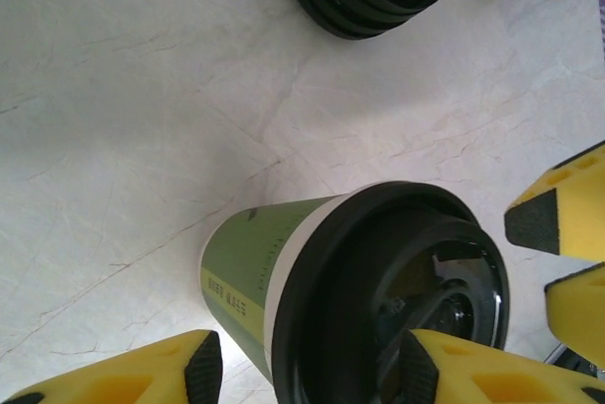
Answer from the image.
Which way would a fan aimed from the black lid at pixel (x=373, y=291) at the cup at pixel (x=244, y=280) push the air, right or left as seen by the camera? left
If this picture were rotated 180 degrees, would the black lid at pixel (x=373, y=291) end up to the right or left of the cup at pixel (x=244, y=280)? left
